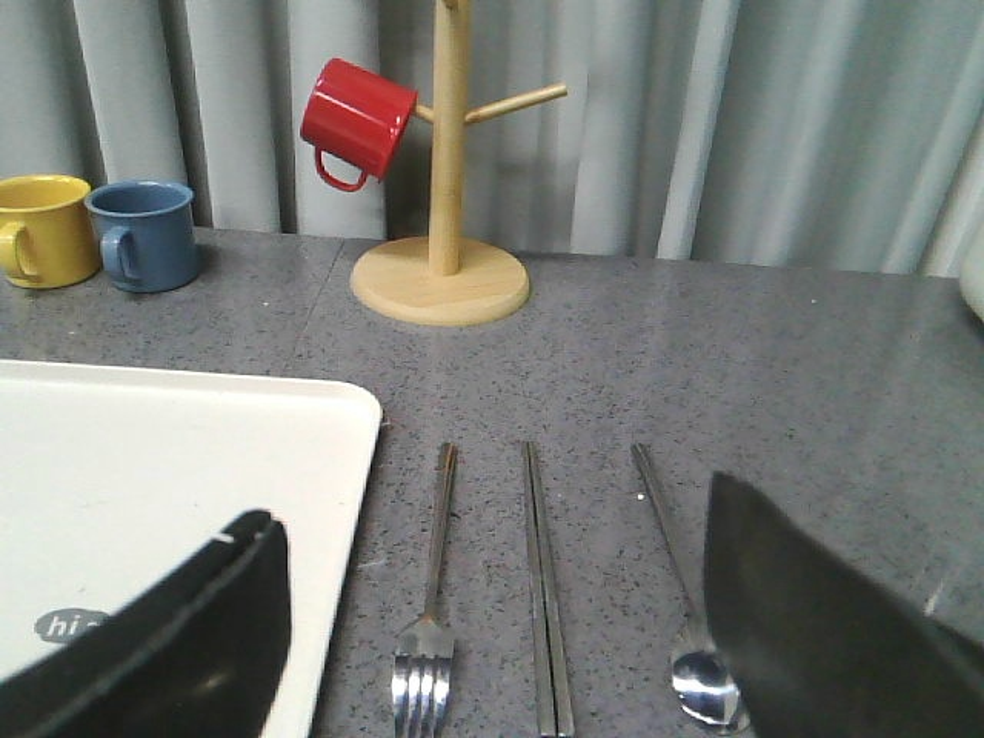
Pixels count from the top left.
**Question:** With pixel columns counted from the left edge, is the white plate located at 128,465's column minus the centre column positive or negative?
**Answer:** negative

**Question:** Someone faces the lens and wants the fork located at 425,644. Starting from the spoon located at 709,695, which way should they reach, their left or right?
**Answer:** right

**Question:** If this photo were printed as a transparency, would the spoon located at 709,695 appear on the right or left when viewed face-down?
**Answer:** left

